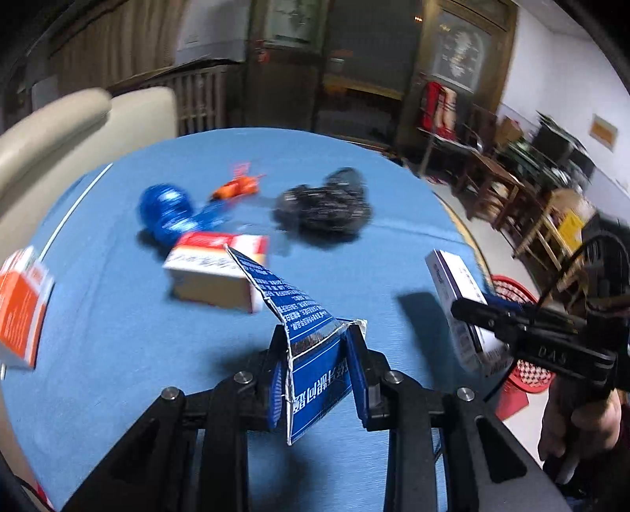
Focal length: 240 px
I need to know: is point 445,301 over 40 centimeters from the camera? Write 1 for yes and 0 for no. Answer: 0
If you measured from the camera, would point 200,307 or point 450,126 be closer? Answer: point 200,307
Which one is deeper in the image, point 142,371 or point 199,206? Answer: point 199,206
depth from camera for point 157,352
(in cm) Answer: around 16.8 centimeters
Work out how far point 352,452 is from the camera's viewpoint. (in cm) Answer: around 13.8 centimeters
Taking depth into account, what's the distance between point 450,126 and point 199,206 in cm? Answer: around 260.1 centimeters
